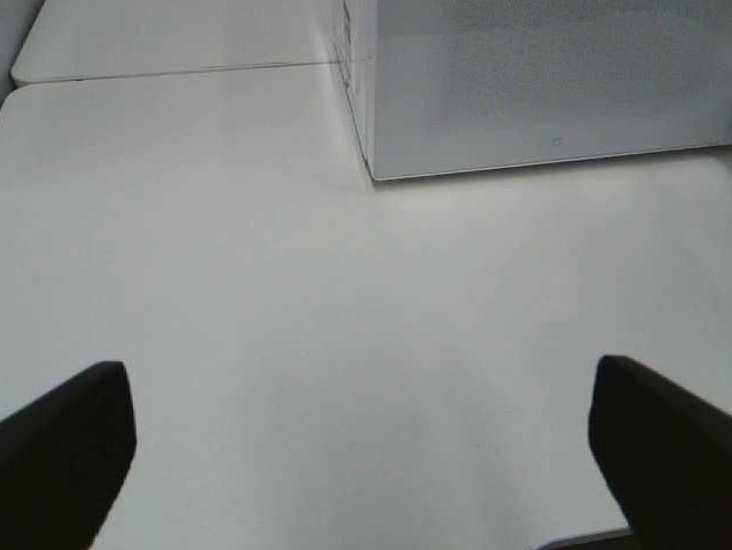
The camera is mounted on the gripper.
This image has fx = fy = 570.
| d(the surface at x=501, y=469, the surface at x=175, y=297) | 27.5 cm |
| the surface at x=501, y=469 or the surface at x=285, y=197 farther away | the surface at x=285, y=197 |
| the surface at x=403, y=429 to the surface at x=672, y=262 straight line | 26.2 cm |
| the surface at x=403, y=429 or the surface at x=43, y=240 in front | the surface at x=403, y=429 |
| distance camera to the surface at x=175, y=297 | 45.8 cm |
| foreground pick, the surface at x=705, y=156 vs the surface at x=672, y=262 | the surface at x=672, y=262 |
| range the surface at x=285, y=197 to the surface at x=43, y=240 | 21.3 cm |
